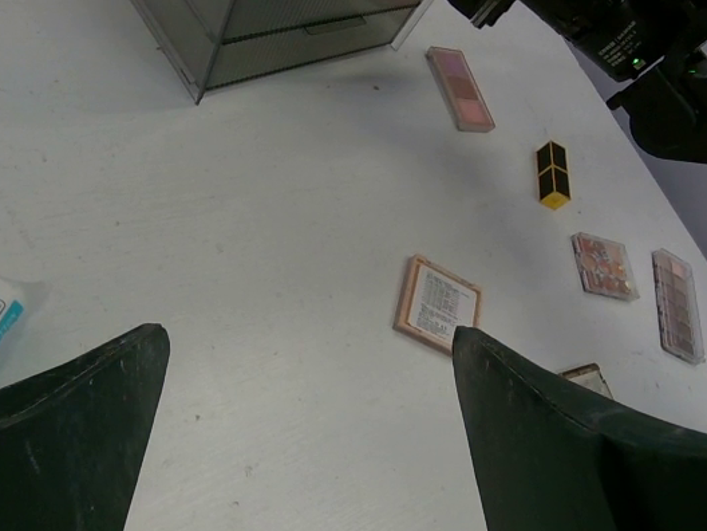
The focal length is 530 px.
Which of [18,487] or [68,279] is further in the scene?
[68,279]

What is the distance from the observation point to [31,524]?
0.08 m

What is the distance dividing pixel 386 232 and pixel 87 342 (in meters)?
0.25

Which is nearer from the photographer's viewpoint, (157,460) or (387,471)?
(157,460)

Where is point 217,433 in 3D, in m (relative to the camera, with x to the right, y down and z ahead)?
(-0.084, 0.103, 0.317)

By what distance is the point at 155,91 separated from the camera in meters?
0.40

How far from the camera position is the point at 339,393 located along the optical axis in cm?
36.7

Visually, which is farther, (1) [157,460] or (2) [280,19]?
(2) [280,19]

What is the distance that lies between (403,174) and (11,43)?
1.068 ft

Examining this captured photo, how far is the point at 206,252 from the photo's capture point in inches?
14.36

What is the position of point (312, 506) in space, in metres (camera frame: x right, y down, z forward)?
(-0.026, 0.151, 0.325)

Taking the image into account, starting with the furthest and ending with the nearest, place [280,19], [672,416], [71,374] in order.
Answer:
[672,416] → [280,19] → [71,374]

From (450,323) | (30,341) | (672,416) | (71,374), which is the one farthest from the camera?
(672,416)

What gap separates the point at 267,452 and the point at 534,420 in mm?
266

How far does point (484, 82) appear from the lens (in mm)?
621

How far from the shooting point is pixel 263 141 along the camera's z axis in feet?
1.41

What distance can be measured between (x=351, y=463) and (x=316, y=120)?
28.9 centimetres

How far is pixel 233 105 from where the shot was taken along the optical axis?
16.99 inches

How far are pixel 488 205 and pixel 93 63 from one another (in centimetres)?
37.0

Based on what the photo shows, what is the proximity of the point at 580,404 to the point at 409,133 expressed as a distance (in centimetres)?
45.6

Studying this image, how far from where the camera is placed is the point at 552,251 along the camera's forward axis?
1.794ft

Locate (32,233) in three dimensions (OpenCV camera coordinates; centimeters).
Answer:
(-19.9, -2.0, 31.4)

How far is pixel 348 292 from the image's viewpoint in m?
0.41
